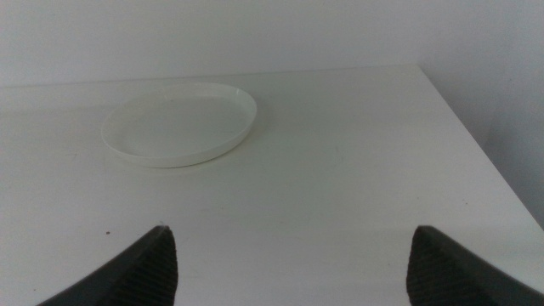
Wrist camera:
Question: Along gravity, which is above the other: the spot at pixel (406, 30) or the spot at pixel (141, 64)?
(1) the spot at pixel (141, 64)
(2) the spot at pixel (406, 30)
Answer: (2)

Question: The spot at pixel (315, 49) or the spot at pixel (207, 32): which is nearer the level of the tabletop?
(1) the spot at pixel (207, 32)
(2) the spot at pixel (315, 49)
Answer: (2)

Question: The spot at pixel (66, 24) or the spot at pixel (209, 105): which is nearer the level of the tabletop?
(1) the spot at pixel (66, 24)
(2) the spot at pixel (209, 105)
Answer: (2)

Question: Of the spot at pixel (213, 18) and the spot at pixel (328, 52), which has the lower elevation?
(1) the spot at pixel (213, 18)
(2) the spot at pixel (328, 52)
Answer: (2)

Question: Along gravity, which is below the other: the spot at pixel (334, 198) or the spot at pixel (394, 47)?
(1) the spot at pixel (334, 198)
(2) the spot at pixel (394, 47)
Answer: (1)

